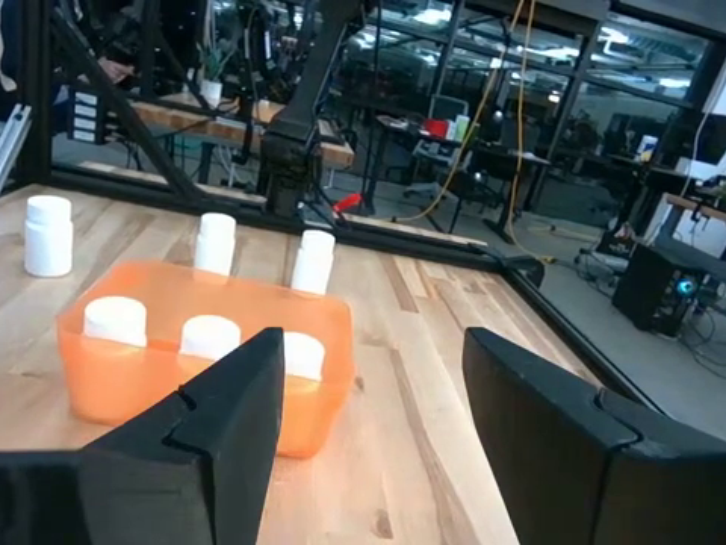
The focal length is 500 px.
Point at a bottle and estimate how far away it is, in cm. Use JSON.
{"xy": [47, 259], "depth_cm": 46.8}
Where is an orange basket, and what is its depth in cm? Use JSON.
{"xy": [121, 377], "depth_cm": 29.4}
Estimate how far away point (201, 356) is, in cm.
29.9
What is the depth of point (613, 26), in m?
3.91
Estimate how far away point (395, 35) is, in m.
3.76
